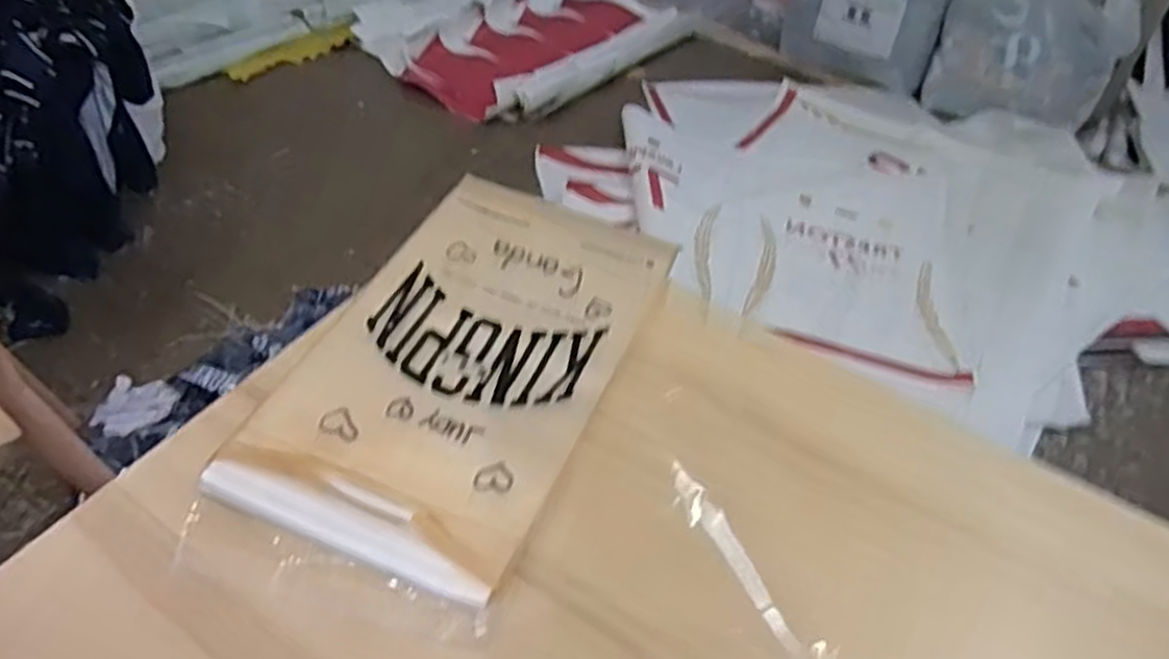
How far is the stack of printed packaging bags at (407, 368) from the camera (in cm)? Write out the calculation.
Edge pixels: (530, 196), (334, 550)
True size ≈ 33.7 cm
Size in the image = sqrt((530 - 334)^2 + (550 - 196)^2) = 405 px
Focal length ≈ 810 px
Depth = focal length * true size / size in the image = 810 * 33.7 / 405 = 67.4 cm
